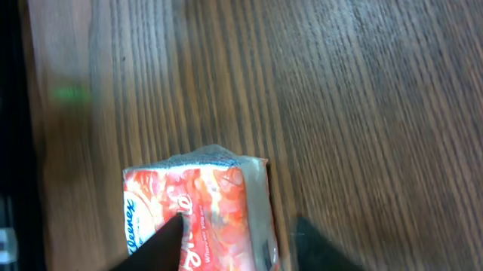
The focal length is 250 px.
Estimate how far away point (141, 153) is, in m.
0.155
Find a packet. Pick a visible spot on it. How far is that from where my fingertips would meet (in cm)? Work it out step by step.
Where the fingertips would meet: at (238, 224), depth ~ 9.5 cm
Packet: at (207, 184), depth ~ 9.3 cm
Ahead = object depth - fingertip depth = 9.3 - 9.5 = -0.2 cm
Right of the fingertips ~ -1.2 cm
Down from the fingertips ~ -1.6 cm
Straight-line distance = sqrt(ahead**2 + right**2 + down**2) = sqrt((-0.2)**2 + (-1.2)**2 + (-1.6)**2) = 2.0 cm
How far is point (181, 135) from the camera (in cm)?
14.1
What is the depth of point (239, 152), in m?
0.124
